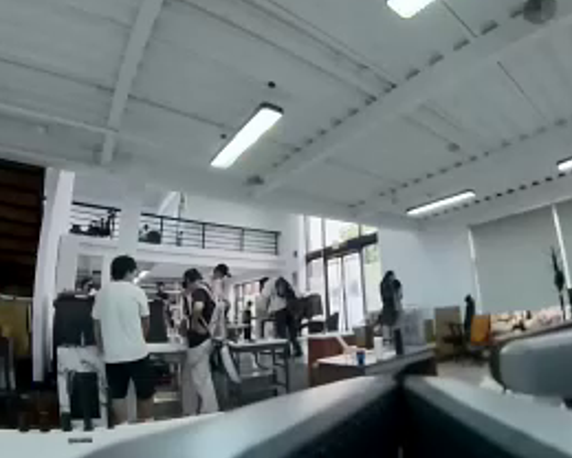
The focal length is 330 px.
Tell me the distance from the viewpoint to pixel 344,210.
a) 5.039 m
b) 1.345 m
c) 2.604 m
a) 5.039 m
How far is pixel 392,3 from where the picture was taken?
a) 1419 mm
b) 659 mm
a) 1419 mm
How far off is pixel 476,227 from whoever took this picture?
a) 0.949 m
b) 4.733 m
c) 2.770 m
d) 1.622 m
b) 4.733 m
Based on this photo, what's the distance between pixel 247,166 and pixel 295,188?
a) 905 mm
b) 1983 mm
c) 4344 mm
a) 905 mm
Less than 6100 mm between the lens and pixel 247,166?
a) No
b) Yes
b) Yes
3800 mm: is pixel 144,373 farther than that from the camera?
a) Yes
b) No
b) No
